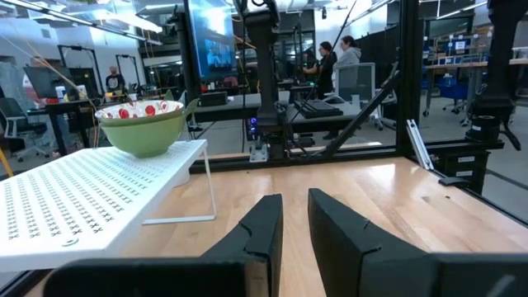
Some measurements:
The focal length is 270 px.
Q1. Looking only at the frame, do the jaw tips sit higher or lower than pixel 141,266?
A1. higher

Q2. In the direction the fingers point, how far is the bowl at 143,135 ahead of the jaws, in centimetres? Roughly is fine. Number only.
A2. 25

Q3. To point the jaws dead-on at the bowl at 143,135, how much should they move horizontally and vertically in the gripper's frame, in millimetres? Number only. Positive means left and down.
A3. +176, +48

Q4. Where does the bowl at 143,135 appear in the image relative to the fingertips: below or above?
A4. above

